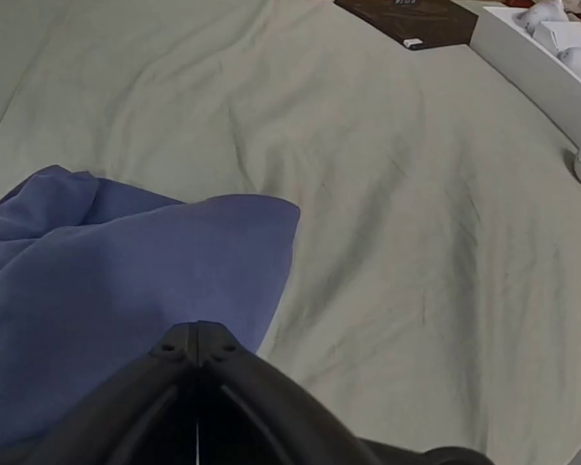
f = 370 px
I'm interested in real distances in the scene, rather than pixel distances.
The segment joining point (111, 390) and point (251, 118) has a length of 26.4 cm.
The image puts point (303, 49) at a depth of 37.7 cm.
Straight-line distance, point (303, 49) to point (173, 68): 14.8 cm.
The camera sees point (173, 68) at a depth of 32.8 cm.
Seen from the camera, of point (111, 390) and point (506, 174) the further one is point (506, 174).
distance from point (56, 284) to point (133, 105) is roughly 20.1 cm
